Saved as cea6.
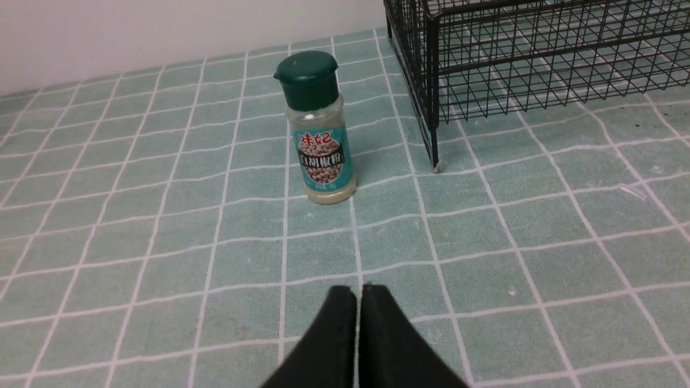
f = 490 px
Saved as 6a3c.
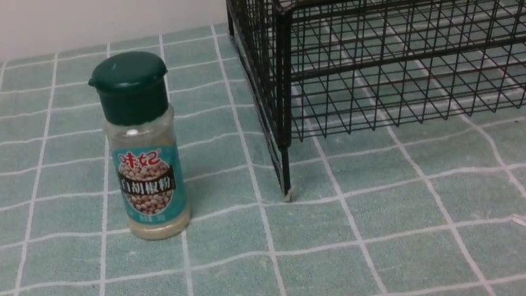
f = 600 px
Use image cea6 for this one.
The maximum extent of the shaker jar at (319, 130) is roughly 10.5 cm.
